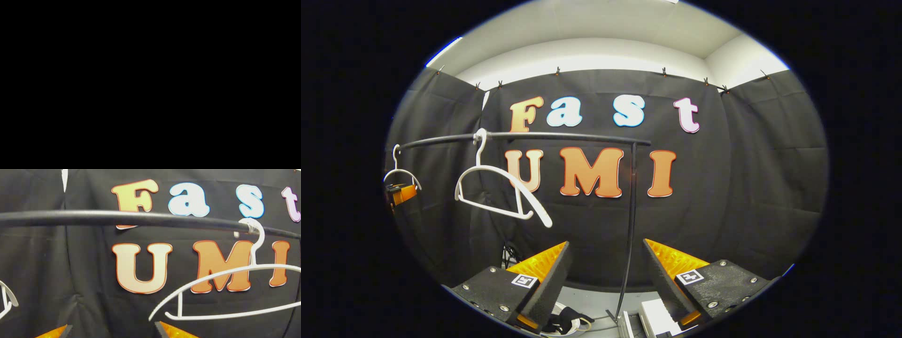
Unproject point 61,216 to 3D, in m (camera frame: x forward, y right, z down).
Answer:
(0.150, -0.091, -0.044)

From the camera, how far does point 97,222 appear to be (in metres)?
0.167

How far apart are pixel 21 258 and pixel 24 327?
0.384 metres

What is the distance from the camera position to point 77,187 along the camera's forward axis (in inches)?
39.90

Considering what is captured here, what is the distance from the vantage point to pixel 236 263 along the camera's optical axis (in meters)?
0.844

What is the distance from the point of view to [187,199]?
35.55 inches

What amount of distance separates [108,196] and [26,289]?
783 mm

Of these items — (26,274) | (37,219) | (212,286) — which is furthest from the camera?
(212,286)

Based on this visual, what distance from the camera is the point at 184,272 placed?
2.976ft

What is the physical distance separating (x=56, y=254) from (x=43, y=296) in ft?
0.972

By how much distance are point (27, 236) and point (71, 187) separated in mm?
576

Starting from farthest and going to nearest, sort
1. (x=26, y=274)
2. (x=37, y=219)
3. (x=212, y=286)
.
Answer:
(x=212, y=286) > (x=26, y=274) > (x=37, y=219)

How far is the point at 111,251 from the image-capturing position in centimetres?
98.6

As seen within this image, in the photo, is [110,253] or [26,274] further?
[110,253]

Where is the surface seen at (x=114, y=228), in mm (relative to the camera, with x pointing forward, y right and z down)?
(973, -212, -173)

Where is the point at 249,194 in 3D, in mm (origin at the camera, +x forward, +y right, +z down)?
(828, 627, -389)

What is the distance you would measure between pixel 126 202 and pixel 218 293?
805 millimetres

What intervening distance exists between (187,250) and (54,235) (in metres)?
0.778

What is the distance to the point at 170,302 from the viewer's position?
92.3 cm

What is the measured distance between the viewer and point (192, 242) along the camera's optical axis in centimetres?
89.7

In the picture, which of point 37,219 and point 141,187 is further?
point 141,187

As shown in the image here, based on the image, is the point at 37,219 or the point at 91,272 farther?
the point at 91,272

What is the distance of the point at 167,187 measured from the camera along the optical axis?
36.42 inches
